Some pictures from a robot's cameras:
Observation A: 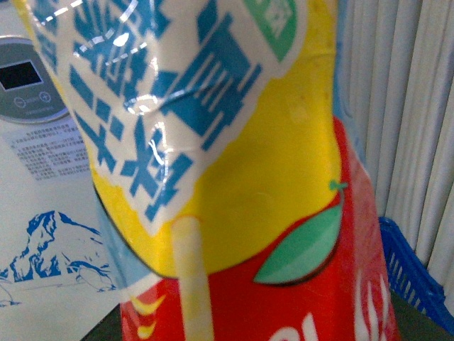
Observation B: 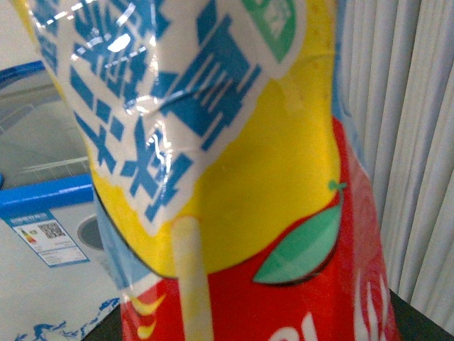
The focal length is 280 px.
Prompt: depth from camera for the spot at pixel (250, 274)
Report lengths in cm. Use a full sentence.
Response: The spot at pixel (250, 274) sits 6.3 cm from the camera.

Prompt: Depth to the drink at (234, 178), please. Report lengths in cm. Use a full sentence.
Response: The drink at (234, 178) is at a depth of 6.2 cm.

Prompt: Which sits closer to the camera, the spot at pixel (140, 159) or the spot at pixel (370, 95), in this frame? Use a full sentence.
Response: Comparing how far the spot at pixel (140, 159) and the spot at pixel (370, 95) are from the camera, the nearer is the spot at pixel (140, 159).

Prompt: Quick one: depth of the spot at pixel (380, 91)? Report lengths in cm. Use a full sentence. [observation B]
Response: As far as I can tell, the spot at pixel (380, 91) is 45.4 cm from the camera.

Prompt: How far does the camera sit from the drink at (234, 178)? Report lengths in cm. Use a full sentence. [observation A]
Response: The depth of the drink at (234, 178) is 6.2 cm.

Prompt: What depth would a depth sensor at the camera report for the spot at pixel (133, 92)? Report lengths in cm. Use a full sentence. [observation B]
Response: The spot at pixel (133, 92) has a depth from the camera of 5.9 cm.

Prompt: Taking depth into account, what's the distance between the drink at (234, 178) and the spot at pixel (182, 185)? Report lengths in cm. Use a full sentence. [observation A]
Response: The estimated distance from the spot at pixel (182, 185) to the drink at (234, 178) is 1.1 cm.

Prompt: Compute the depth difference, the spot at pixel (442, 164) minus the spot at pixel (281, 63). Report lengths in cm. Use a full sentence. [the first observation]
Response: Taking the spot at pixel (281, 63) as the reference, the spot at pixel (442, 164) is farther away by 30.7 cm.

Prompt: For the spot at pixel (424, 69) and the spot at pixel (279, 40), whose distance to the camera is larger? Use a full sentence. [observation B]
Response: Of the two, the spot at pixel (424, 69) and the spot at pixel (279, 40), the farther is the spot at pixel (424, 69).

